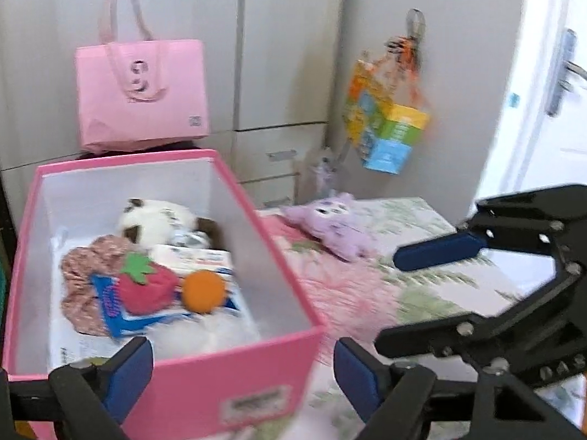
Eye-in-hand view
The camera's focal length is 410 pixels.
<question>If the purple owl plush at (330, 228) stays put and the red strawberry plush at (143, 284) is nudged so they touch, which way is the red strawberry plush at (143, 284) nudged, left or right, as the camera sees it?</question>
<answer>right</answer>
<question>Between the pink tote bag at (140, 92) and the image centre, which has the smaller pixel x-coordinate, the centre or the object?</question>
<answer>the object</answer>
<question>If a point cloud filter discards everything beyond a cutoff distance, which of the red strawberry plush at (143, 284) or the purple owl plush at (330, 228) could survive while the other is cut?</question>
<answer>the red strawberry plush</answer>
<question>Trimming a strip off just one side edge, which side, left or right, would you crop to cut out the orange ball but keep the floral scrunchie?</question>
<answer>right</answer>
<question>Using only one horizontal arrow key, which one, right or left, walks a crosshair from the orange ball onto the purple owl plush at (330, 228)?</question>
<answer>right</answer>
